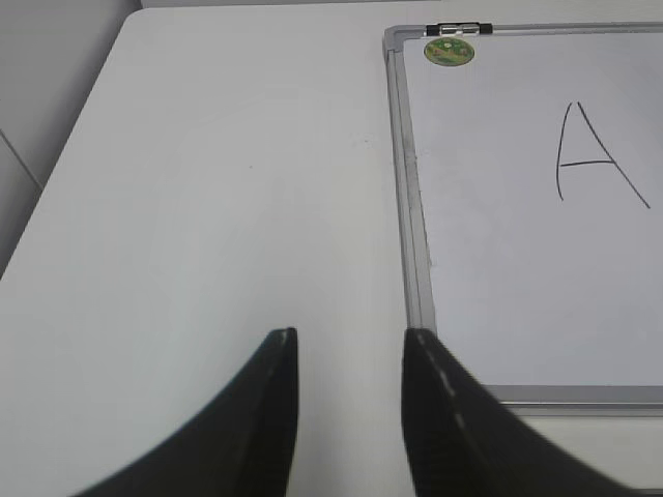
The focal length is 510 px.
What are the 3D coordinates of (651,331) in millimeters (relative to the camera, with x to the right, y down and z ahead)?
(226, 71, 364)

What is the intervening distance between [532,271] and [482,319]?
61 mm

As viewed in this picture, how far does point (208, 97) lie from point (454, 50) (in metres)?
0.28

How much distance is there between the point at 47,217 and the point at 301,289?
24.2 centimetres

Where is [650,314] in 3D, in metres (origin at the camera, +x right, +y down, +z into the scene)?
(0.230, 0.060, 0.372)

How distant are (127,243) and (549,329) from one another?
340 millimetres

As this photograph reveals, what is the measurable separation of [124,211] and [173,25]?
0.31m

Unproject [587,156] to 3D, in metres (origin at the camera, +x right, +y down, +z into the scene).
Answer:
(0.236, -0.069, 0.473)

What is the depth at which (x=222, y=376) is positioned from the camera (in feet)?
1.17

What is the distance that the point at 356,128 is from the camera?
1.687ft

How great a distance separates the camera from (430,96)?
0.54 m

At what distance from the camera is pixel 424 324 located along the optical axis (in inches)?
14.68

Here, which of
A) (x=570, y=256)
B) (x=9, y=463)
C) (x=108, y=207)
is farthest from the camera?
(x=108, y=207)

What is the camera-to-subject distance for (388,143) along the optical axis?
50.0cm

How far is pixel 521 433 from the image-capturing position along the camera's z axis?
0.08m

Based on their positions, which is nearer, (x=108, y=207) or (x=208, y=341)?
(x=208, y=341)

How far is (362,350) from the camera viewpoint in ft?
1.20

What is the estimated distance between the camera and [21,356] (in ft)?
1.22

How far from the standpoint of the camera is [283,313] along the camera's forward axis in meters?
0.39

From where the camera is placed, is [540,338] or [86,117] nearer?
[540,338]

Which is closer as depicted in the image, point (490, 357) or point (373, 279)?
point (490, 357)

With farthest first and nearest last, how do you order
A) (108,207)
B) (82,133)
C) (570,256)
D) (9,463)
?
(82,133) > (108,207) > (570,256) > (9,463)

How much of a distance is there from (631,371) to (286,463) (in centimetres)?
32.4
